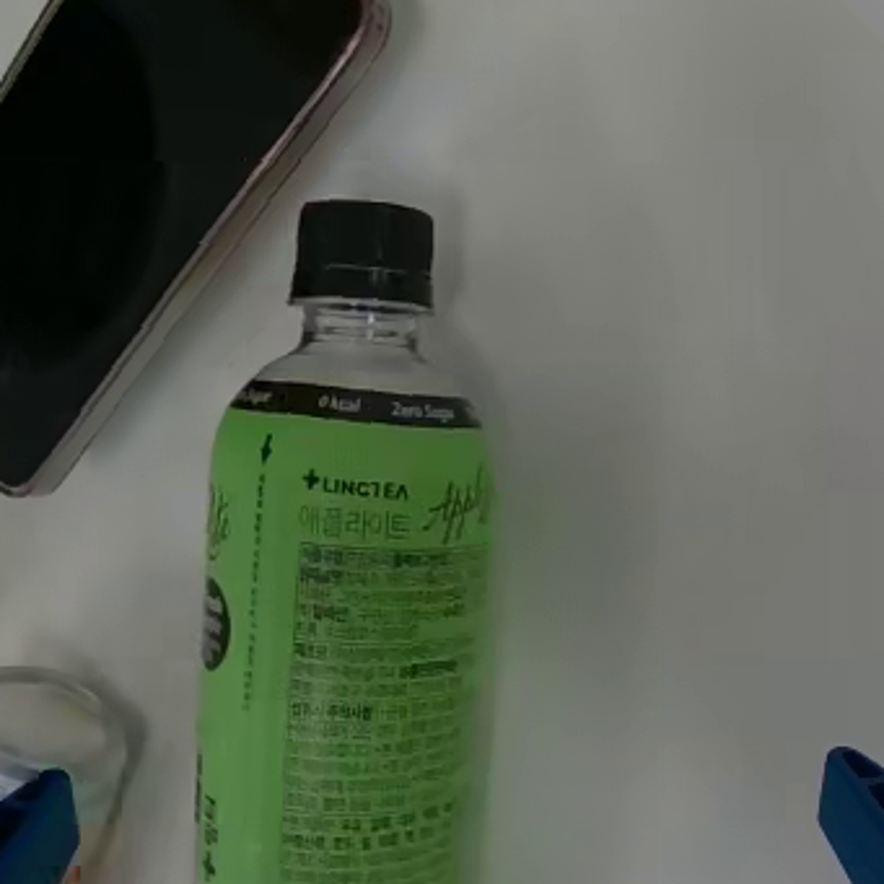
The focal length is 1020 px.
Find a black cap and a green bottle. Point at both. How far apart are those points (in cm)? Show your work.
Black cap: at (335, 247), depth ≈ 21.3 cm
Green bottle: at (348, 524), depth ≈ 20.0 cm
Difference across the image ≈ 5.8 cm
Depth difference = 21.3 − 20.0 = 1.3 cm
Total distance = √(difference across the image² + depth difference²) = √(5.8² + 1.3²) = 5.9 cm
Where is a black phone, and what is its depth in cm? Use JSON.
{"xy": [200, 34], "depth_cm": 23.3}
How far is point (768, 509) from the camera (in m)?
0.223
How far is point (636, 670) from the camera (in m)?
0.238
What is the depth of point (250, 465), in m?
0.206
